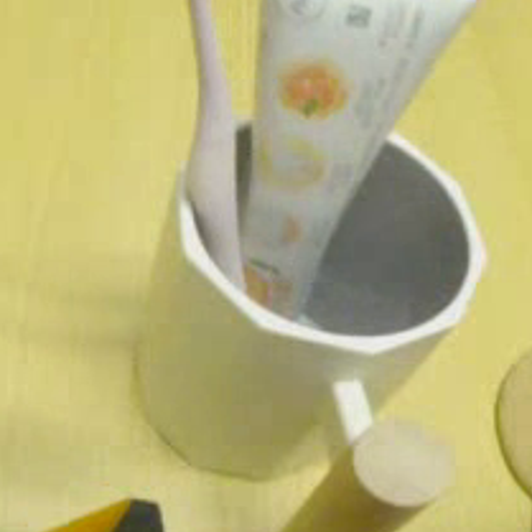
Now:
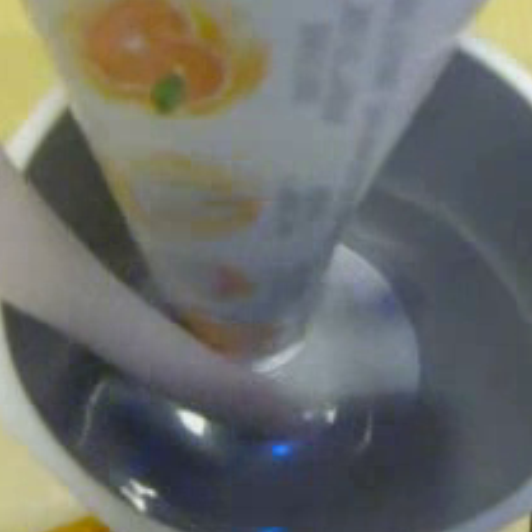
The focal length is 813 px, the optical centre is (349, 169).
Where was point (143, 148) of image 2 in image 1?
[290, 132]
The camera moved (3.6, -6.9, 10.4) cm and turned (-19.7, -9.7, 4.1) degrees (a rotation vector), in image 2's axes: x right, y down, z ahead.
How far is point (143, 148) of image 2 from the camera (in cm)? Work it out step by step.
Match in image 1: (290, 132)
Lens distortion: small
Corrected for the turn = (290, 132) rotated by (19.7, 9.7, -4.1) degrees = (417, -166)
Parallax in y = -166 − 148 = -314 px
Pixels from centre = -166 − 169 = -335 px
Depth = (focal length × move down − pixels from centre × move ahead) ÷ parallax = (813 × (-6.9) − (-335) × 10.4) ÷ (-314) = (-5609.7 − (-3484)) ÷ (-314) = -2125.7 ÷ (-314) = 6.8 cm
